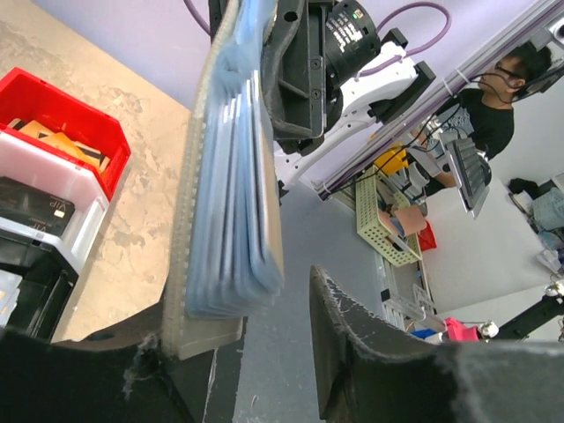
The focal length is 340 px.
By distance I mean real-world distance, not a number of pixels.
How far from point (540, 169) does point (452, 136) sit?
102.89 inches

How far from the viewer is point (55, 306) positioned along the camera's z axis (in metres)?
0.373

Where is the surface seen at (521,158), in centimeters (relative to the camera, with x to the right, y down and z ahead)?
(185.7, -44.5, 268.0)

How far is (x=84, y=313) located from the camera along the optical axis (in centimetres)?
42.6

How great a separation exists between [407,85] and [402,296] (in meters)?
0.633

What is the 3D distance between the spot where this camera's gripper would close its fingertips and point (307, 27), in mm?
149

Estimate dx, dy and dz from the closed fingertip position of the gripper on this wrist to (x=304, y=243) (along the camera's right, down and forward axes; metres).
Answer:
(0.050, 0.043, 0.655)

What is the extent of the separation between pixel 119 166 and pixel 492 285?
276.0cm

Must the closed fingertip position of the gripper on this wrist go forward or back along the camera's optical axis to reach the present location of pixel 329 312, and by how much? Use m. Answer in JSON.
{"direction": "back", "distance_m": 0.057}

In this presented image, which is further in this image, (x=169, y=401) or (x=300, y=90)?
(x=300, y=90)

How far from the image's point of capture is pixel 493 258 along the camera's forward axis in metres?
2.624

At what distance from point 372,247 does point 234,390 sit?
0.633 m

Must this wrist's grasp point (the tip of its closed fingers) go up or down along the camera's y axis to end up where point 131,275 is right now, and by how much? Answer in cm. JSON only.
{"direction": "down", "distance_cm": 6.3}

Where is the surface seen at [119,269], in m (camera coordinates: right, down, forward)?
(-0.239, 0.078, 0.487)

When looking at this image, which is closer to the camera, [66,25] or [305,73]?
[305,73]

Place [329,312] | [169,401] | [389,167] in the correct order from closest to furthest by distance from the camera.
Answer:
[169,401] < [329,312] < [389,167]

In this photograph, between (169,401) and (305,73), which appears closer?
(169,401)

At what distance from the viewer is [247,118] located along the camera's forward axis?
8.7cm

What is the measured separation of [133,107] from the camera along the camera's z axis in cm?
68.2

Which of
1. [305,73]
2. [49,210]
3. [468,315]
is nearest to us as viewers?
[305,73]

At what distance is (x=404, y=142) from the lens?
87.0 centimetres

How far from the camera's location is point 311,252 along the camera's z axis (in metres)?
0.804

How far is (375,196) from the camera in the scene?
1011 millimetres

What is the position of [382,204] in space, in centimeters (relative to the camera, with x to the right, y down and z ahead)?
(30.6, -3.4, 109.7)

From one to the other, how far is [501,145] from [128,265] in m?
1.665

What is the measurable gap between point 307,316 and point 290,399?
0.166 meters

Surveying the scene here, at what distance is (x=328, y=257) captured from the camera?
837 mm
